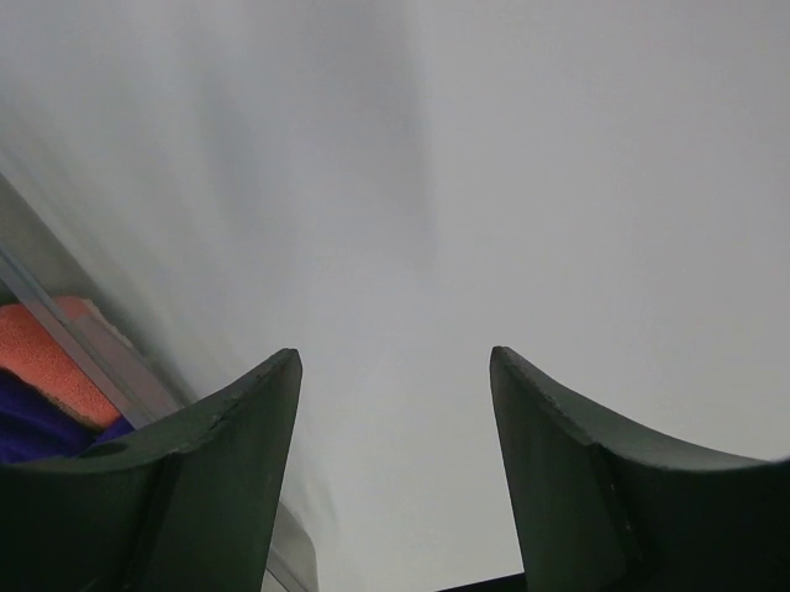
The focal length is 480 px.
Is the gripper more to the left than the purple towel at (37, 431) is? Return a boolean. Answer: False
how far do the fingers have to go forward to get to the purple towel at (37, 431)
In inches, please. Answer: Moving straight along its axis, the tool tip reaches the level of the purple towel at (37, 431) after 1.3 inches.
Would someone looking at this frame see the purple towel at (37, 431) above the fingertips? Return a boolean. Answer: False.
